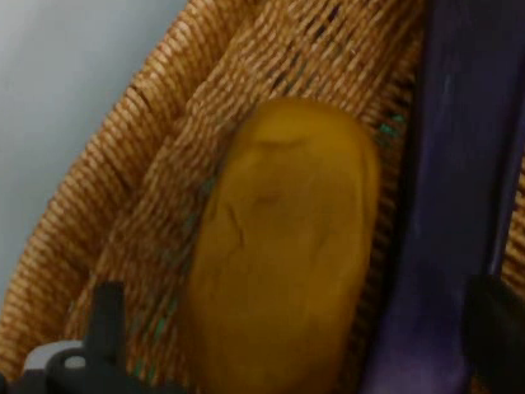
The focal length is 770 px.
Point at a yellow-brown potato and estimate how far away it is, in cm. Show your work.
Pixel: (280, 251)
Endpoints: (196, 238), (364, 281)
Apparent span = sqrt((364 - 196)^2 + (281 - 238)^2) = 173 px
Real span: about 4.7 cm
Distance = focal length * real span / apparent span = 770 * 4.7 / 173 = 20.9 cm
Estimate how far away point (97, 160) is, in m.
0.22
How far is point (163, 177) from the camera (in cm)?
24.0
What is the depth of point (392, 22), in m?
0.26
